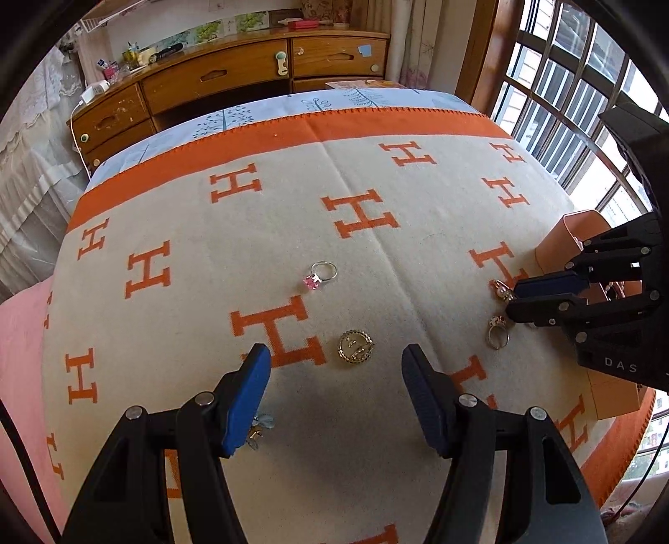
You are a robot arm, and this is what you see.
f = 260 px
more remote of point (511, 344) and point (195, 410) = point (511, 344)
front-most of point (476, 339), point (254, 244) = point (476, 339)
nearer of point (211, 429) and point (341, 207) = point (211, 429)
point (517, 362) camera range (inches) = 5.3
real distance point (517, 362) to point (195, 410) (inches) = 7.2
